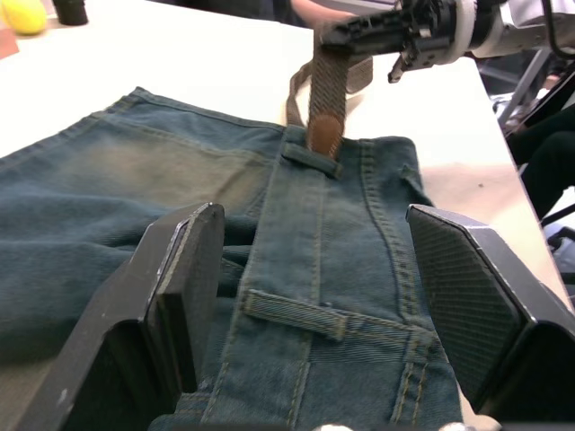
Which one is farther, camera-wise: the point at (51,21) or the point at (416,35)? Use a full sentence.
For the point at (51,21) versus the point at (416,35), the deeper object is the point at (51,21).
How much distance separates the camera from the point at (483,130)? Use a full sentence.
The point at (483,130) lies at roughly 45.4 cm from the camera.
Hey, which is nearer the camera, the point at (512,269) or the point at (243,130)? Use a full sentence.
Looking at the point at (512,269) and the point at (243,130), what sits nearer the lens is the point at (512,269).
Give me the range from the camera to the point at (114,144). Use a full sentence.
As far as I can tell, the point at (114,144) is 34.3 cm from the camera.
camera to the point at (176,220) distance pls
Use a full sentence.
Relative to the camera, the point at (176,220) sits at a depth of 7.6 cm.
Distance, the point at (416,35) to the point at (176,220)? Use a full sentence.
The actual distance between the point at (416,35) and the point at (176,220) is close to 29.0 cm.
Give the 3D distance separating the point at (483,130) and the point at (114,144). Use a full sentence.
The segment joining the point at (483,130) and the point at (114,144) has a length of 44.3 cm.
